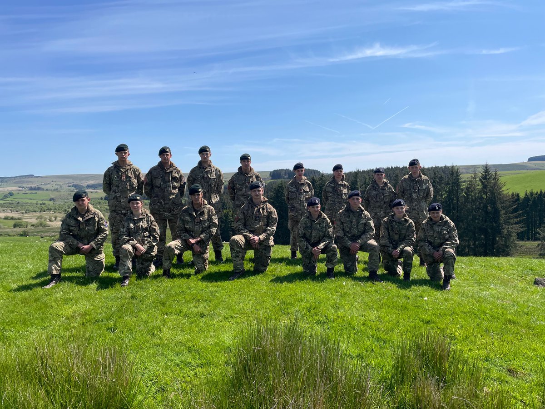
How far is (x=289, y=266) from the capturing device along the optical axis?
10.1 meters

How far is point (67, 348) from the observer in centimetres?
365

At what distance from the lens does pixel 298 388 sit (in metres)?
3.14

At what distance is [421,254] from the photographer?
9984 millimetres

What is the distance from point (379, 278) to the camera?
8773 mm

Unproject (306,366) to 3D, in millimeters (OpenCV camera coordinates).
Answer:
(381, 1806, 3354)

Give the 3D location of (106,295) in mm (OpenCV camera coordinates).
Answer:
(-3993, 2179, 7254)

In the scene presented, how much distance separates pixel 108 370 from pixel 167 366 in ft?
4.24

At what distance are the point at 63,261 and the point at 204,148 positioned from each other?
6.12m

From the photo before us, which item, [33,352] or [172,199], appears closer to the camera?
[33,352]

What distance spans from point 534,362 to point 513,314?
7.48 feet

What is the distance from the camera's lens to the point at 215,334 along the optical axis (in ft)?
18.0

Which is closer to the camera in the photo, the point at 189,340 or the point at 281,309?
the point at 189,340

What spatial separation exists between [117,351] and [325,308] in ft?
13.8

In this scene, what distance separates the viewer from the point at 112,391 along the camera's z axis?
3.35 meters

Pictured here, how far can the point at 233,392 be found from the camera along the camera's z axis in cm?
330

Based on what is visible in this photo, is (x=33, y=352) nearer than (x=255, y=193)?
Yes

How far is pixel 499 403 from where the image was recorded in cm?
302

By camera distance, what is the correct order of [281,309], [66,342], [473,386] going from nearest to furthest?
[473,386], [66,342], [281,309]

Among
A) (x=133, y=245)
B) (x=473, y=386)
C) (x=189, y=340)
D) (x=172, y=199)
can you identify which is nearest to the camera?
(x=473, y=386)

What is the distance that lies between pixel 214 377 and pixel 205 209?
5956 mm

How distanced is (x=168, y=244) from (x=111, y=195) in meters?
2.62

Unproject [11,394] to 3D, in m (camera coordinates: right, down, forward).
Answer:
(-2.70, 1.97, 3.12)
